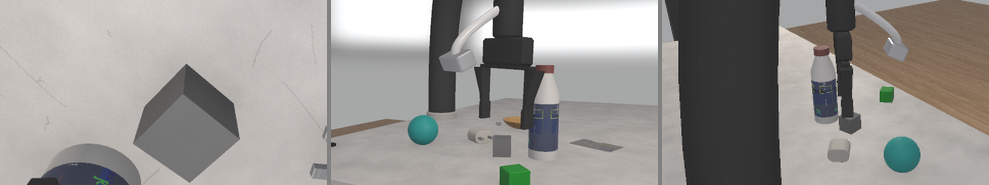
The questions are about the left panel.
please estimate depth for the block seen at (188, 124)
about 13.4 centimetres
please estimate depth for the surface at (47, 29)
about 15.5 centimetres
please estimate depth for the surface at (145, 157)
about 18.1 centimetres
please estimate depth for the surface at (311, 140)
about 16.6 centimetres
please estimate depth for the surface at (242, 181)
about 18.2 centimetres
please estimate depth for the surface at (51, 54)
about 16.0 centimetres
